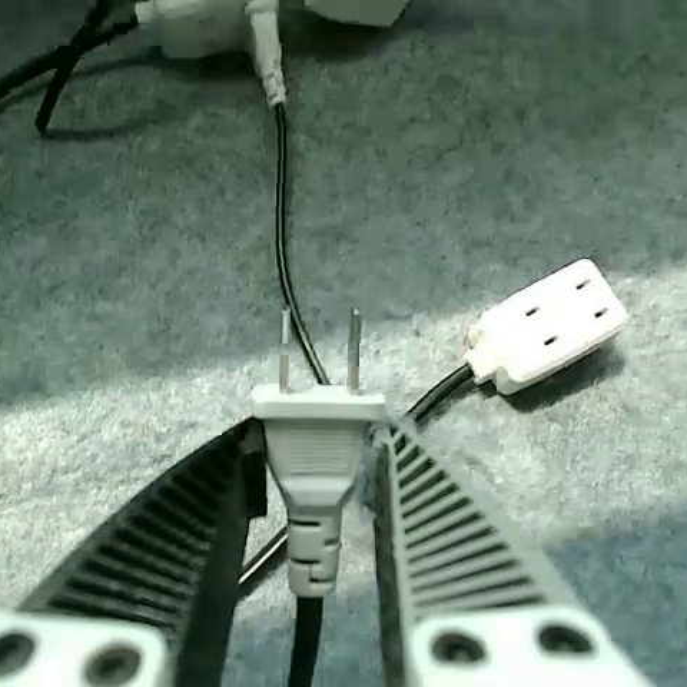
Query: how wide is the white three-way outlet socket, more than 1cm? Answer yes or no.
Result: yes
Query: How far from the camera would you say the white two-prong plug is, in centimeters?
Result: 11.9
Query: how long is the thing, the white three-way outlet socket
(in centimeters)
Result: 5.8
